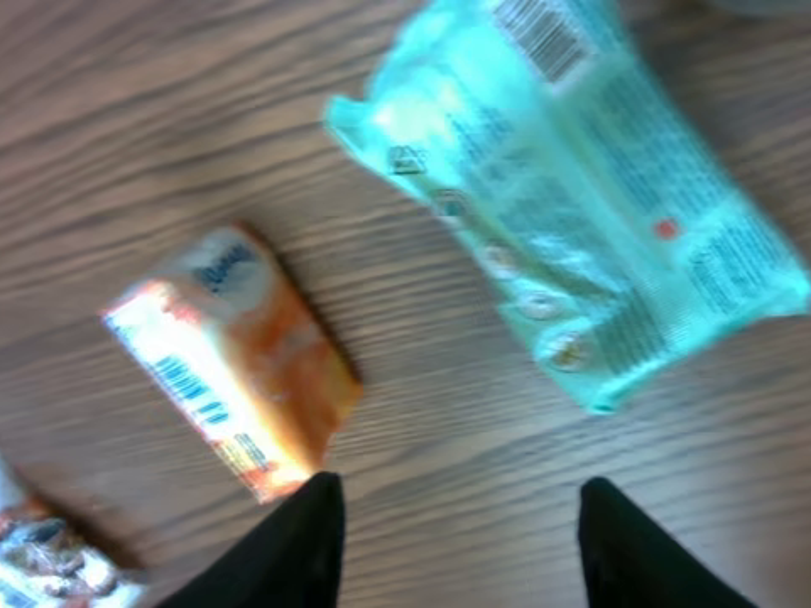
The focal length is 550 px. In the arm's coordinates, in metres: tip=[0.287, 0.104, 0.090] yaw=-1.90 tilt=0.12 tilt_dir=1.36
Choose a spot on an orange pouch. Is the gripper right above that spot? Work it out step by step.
Orange pouch: pixel (213, 323)
Going straight down, the gripper lands at: (497, 310)
Gap right in the image ≈ -0.075 m
Gap up in the image ≈ 0.003 m
Image right, in the arm's axes = (cos(yaw), sin(yaw)) = (cos(-1.90), sin(-1.90)) = (-0.323, -0.946)
Image up, in the arm's axes = (-sin(yaw), cos(yaw)) = (0.946, -0.323)
Move = gap right · image right + gap up · image up = -0.075 · (-0.323, -0.946) + 0.003 · (0.946, -0.323) = (0.027, 0.070) m
Goal = tip + move = (0.287, 0.104) + (0.027, 0.070) = (0.314, 0.174) m
Distance to move = √(0.027² + 0.070²) = 0.075 m
Lined up (within 0.02 m)? 0.075 ≥ 0.02, so no
